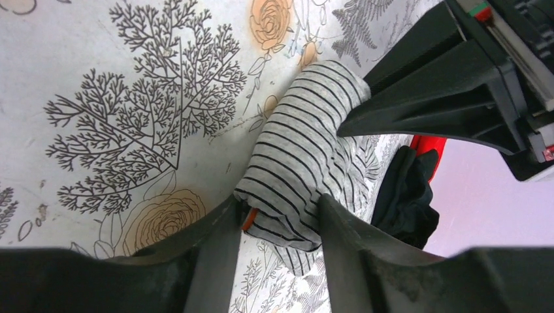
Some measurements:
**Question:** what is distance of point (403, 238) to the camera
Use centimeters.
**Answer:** 38.6

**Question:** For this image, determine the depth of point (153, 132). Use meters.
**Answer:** 0.102

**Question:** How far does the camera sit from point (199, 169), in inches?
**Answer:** 4.9

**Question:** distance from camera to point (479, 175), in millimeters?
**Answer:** 574

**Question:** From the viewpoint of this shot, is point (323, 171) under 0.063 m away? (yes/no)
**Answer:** No

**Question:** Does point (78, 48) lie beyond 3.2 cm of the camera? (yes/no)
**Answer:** Yes

